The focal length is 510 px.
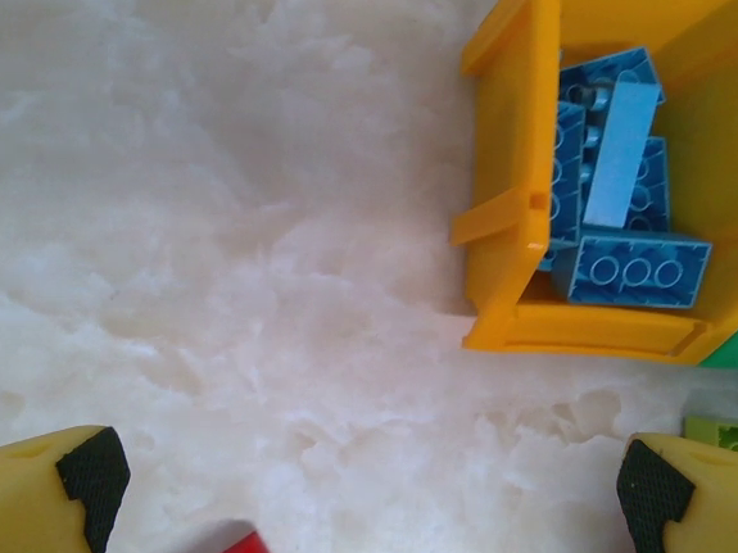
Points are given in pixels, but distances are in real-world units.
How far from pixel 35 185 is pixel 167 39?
0.09 meters

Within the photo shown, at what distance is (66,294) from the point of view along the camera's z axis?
0.700ft

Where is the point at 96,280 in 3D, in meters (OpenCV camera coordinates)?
(-0.118, 0.002, 0.216)

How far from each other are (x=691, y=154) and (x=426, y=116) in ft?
0.43

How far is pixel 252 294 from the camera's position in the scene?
0.756 feet

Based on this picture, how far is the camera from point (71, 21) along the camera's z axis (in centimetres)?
22.4

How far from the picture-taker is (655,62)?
0.27 m

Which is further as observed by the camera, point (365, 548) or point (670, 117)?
point (670, 117)

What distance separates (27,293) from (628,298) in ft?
0.86

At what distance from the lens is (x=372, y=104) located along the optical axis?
0.825ft

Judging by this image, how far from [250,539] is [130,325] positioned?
0.11m

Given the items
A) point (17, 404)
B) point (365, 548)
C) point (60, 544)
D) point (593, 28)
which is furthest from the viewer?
point (593, 28)

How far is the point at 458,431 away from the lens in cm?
24.6

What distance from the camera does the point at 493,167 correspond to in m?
0.23

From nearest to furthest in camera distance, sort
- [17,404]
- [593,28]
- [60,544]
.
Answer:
[60,544], [17,404], [593,28]

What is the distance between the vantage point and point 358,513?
0.23m

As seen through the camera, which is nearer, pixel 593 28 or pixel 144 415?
pixel 144 415

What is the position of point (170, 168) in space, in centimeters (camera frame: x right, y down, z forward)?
(-9.0, -4.9, 22.7)

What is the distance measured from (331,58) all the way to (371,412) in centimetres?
17.4

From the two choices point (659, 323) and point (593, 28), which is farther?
point (593, 28)

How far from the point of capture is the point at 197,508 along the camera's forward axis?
0.22m

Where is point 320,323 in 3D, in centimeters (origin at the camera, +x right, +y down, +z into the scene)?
(-2.3, 2.2, 23.6)

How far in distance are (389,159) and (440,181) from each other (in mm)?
28
